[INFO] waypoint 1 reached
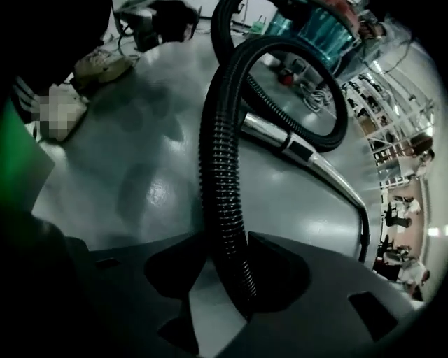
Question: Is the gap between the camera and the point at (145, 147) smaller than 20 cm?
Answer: yes

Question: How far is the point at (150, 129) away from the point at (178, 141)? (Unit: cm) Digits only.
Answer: 5.2

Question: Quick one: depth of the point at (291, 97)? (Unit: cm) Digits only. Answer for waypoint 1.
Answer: 25.0

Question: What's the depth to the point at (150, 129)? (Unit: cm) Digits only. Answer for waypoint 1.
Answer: 12.8

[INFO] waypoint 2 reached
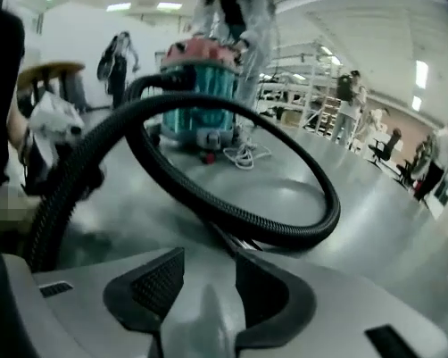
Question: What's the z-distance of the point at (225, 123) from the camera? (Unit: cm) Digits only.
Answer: 51.1

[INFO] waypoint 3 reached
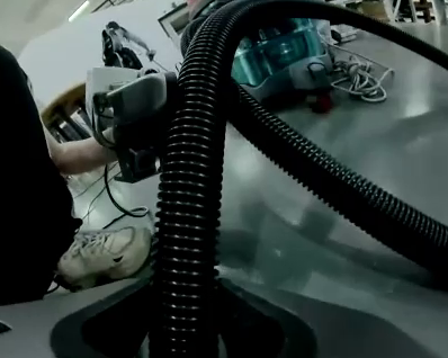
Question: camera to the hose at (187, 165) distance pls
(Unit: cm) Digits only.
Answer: 10.0

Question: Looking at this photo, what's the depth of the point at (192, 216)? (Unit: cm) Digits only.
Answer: 9.5

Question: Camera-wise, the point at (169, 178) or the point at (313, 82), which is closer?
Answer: point at (169, 178)

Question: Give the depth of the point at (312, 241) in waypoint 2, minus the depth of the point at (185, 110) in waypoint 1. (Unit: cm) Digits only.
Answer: 8.8

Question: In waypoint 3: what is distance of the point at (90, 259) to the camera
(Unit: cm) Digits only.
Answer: 20.6

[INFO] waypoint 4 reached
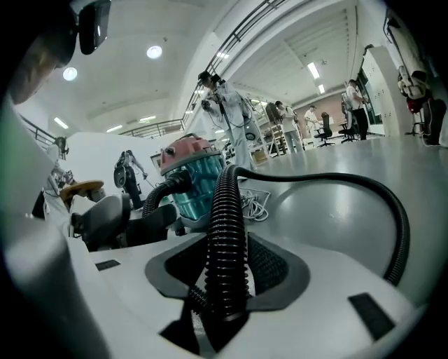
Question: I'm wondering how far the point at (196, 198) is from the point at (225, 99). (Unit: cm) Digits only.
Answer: 128.9

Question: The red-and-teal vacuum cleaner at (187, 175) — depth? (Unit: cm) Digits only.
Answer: 40.1

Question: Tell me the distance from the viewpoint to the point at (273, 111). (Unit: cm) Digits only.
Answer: 219.4

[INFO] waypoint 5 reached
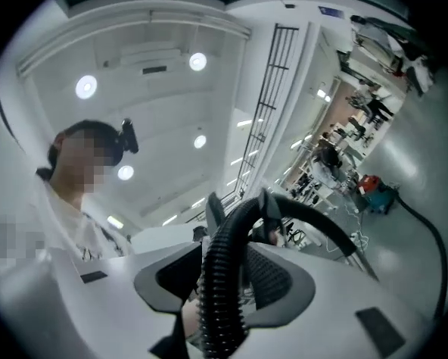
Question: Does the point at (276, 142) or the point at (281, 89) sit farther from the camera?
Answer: point at (276, 142)

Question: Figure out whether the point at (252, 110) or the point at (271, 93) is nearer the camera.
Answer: point at (271, 93)

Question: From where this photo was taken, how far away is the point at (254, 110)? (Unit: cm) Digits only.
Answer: 389.6

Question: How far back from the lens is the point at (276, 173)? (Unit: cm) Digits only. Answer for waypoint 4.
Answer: 94.7

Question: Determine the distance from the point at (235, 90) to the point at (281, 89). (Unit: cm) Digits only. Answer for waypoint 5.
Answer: 193.3

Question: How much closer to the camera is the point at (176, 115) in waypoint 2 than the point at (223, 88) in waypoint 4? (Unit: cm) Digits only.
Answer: 68.5

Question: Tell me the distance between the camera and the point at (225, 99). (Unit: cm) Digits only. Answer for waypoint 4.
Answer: 112.6

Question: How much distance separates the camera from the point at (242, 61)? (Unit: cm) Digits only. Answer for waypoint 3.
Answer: 41.3

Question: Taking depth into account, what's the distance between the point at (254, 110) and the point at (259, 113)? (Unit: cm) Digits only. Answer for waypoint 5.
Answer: 29.5

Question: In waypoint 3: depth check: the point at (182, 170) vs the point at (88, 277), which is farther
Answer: point at (88, 277)

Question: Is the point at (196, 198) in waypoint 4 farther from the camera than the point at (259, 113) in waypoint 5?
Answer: no

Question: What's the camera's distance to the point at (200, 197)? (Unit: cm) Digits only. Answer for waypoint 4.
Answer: 42.8

